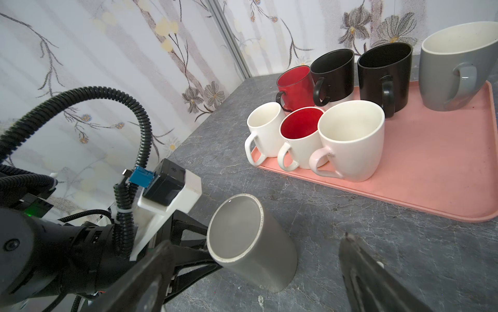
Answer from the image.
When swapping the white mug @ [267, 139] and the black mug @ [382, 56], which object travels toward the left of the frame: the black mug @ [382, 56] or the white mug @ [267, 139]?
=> the black mug
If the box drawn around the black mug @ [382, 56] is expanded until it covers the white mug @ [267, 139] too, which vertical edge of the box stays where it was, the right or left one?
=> right
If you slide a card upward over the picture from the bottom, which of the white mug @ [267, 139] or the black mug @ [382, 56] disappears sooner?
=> the white mug
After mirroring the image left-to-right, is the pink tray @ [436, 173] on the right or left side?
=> left
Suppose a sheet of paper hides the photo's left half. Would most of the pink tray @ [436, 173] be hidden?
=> no
